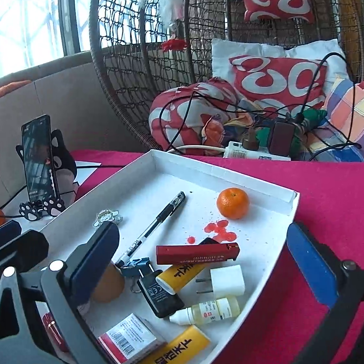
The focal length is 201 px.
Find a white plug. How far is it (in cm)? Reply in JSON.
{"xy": [227, 281], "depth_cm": 15.5}
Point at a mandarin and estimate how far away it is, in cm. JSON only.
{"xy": [233, 203], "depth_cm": 23.4}
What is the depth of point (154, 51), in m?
0.591
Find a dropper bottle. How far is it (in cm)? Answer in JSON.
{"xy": [208, 310], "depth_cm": 13.7}
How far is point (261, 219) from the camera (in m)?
0.237
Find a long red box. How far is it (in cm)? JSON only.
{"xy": [197, 253], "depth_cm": 16.9}
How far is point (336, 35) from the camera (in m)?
0.580
